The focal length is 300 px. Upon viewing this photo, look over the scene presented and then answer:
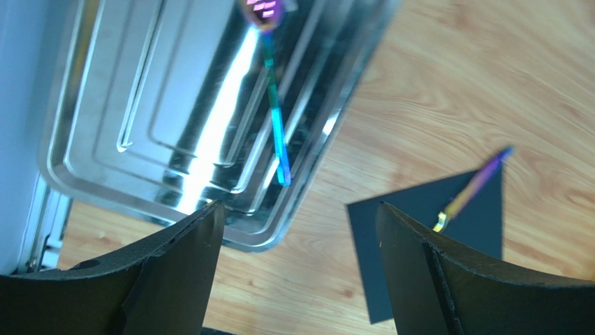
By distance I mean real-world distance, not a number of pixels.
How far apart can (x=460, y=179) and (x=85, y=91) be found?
0.420 metres

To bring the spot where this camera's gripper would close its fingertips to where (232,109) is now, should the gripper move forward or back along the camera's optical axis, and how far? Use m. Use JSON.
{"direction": "forward", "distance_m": 0.159}

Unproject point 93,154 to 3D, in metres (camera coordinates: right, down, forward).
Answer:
(-0.213, -0.016, 0.306)

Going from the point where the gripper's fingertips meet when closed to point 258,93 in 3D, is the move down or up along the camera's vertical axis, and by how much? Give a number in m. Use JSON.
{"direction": "up", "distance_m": 0.096}

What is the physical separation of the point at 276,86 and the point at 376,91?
0.106 m

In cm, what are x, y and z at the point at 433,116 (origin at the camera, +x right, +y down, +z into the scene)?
(14.7, -6.0, 33.8)

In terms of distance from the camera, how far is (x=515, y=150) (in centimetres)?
36.4

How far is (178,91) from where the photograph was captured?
296 millimetres

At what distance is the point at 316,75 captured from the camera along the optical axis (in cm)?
30.6

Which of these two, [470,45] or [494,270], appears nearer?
[494,270]

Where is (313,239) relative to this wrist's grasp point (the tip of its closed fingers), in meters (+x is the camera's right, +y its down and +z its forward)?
(0.015, 0.067, 0.224)

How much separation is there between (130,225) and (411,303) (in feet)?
1.094

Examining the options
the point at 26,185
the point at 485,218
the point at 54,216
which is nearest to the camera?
the point at 26,185

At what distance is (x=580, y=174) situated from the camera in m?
0.387

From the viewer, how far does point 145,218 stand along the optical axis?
0.330 m

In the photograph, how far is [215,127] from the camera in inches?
12.31

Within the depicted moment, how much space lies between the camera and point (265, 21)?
28.4 centimetres

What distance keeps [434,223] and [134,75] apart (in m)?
0.382

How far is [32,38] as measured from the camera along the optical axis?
262mm

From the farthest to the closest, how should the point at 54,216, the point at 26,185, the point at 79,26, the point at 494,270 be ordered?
the point at 54,216
the point at 26,185
the point at 79,26
the point at 494,270

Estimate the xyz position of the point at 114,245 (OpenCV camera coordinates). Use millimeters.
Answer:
(-216, 87, 345)

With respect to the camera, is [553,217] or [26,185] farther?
[553,217]

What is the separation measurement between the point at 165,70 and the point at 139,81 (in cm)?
2.7

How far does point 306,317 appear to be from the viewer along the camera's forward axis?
1.364ft

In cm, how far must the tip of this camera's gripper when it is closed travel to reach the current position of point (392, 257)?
5.0

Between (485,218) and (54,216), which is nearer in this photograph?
(54,216)

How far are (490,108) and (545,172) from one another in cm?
12.6
